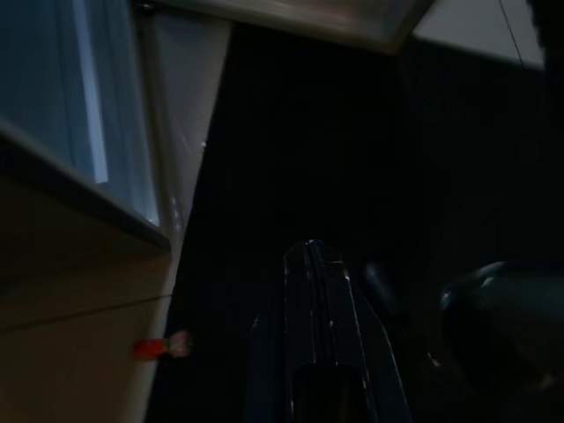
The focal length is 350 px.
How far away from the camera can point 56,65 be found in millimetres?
379

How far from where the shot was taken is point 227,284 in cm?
62.0

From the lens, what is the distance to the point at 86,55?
1.245ft

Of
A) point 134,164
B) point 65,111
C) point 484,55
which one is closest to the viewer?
point 65,111

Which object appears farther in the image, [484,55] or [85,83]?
[484,55]

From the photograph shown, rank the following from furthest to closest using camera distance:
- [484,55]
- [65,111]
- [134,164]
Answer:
[484,55], [134,164], [65,111]

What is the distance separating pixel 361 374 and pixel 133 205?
52.6 cm

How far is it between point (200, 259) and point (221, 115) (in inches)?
11.13

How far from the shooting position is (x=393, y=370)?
0.064m

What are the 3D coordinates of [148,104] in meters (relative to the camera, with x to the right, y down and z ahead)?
(-0.248, -0.198, 0.657)

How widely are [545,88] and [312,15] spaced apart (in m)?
0.605

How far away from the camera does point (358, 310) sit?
0.074 m

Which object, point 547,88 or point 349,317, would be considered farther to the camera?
point 547,88

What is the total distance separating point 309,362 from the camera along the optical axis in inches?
2.58

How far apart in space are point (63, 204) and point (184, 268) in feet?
1.291

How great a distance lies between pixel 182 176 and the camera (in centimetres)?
65.0

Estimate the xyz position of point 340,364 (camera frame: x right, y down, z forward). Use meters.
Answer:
(0.011, 0.029, 0.064)

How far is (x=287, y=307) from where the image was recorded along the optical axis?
0.076 m

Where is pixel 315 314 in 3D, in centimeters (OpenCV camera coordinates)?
(0.7, 2.2, 7.4)

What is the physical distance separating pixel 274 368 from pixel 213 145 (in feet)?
2.090

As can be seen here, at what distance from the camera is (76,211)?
26.2cm

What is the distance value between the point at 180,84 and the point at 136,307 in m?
0.426

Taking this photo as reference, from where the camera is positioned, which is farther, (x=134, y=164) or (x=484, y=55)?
(x=484, y=55)
